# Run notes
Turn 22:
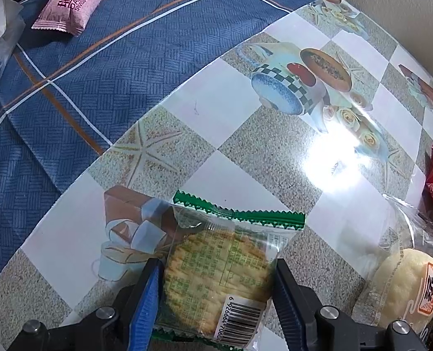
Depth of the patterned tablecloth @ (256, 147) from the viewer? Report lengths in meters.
0.154
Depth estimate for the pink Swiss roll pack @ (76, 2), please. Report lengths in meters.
0.152
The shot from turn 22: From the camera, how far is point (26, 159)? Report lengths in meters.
0.128
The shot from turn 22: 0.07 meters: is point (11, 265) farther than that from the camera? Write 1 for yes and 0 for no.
1
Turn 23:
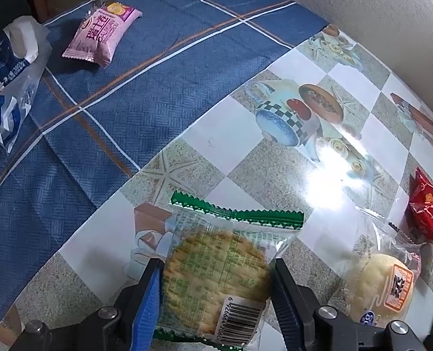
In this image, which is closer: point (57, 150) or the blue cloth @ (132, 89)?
point (57, 150)
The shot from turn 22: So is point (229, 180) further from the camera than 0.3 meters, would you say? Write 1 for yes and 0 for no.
0
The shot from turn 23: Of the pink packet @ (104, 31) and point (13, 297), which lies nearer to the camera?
point (13, 297)
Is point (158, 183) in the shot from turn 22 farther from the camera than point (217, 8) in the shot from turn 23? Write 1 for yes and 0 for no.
0
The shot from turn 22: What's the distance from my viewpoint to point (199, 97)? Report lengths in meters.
0.161
